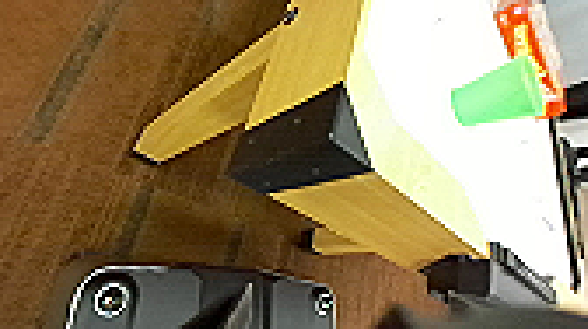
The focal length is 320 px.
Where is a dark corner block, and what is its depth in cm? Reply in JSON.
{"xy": [299, 145], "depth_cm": 24.9}
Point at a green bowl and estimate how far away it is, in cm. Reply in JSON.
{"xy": [498, 92], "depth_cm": 37.3}
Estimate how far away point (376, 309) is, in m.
1.41
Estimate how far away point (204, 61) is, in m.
1.10
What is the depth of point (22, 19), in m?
0.79
